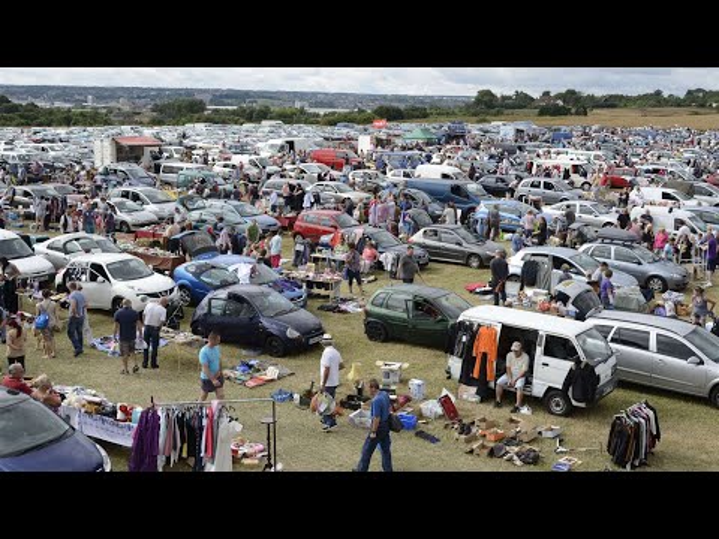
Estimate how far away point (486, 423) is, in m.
12.01
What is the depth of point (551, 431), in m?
11.75
